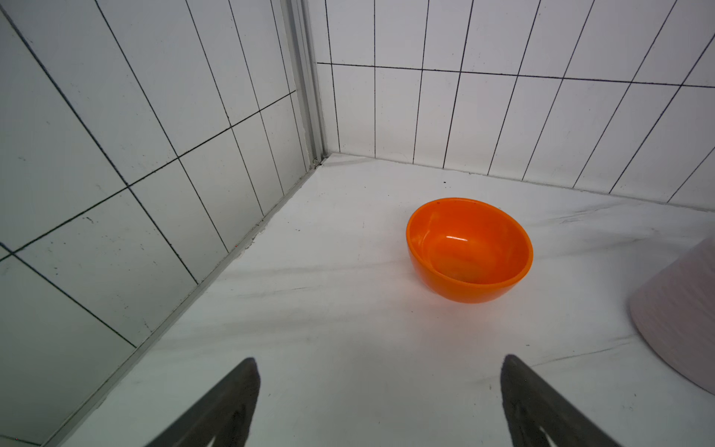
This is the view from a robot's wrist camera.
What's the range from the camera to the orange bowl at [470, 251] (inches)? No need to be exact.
11in

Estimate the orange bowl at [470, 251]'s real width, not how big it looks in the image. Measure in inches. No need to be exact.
4in

